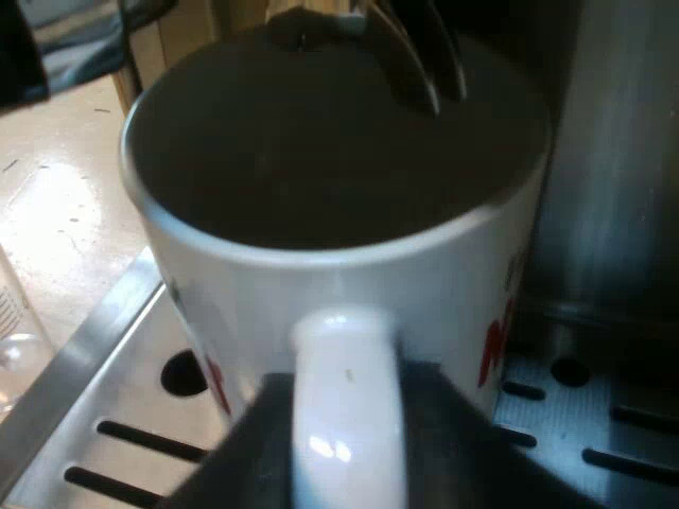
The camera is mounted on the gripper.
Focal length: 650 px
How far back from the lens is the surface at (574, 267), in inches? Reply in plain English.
From the viewpoint of this photo, the surface at (574, 267) is 8 inches away.
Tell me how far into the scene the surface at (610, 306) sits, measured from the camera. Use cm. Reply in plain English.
In camera coordinates, the surface at (610, 306) has a depth of 20 centimetres.
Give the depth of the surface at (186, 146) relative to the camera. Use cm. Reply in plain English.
Seen from the camera, the surface at (186, 146) lies at a depth of 14 centimetres.
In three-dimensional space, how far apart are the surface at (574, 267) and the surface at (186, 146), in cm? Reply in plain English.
The estimated distance from the surface at (186, 146) to the surface at (574, 267) is 12 centimetres.
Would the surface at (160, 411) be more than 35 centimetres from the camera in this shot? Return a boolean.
False
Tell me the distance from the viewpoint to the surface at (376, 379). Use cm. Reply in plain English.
The surface at (376, 379) has a depth from the camera of 10 centimetres.
